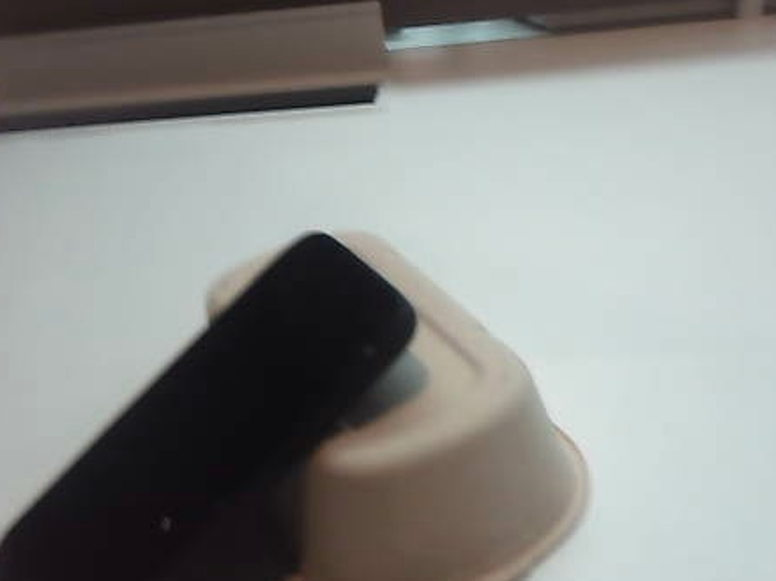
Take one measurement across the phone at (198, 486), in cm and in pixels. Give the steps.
Actual span ≈ 7.7 cm
Edges: (123, 411), (287, 575)
Apparent span = √((287 - 123)² + (575 - 411)²) = 232 px
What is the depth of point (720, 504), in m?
0.278
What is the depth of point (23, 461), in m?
0.333
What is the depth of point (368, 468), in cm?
24.1
